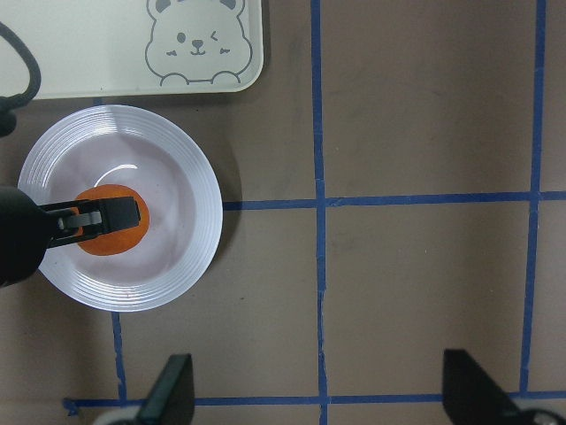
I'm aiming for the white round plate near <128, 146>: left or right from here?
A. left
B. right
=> A. left
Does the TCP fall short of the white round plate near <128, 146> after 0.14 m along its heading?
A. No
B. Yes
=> B. Yes
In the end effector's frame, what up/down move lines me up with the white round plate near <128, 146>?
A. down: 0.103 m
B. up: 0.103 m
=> B. up: 0.103 m
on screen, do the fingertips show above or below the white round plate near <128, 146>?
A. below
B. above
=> A. below
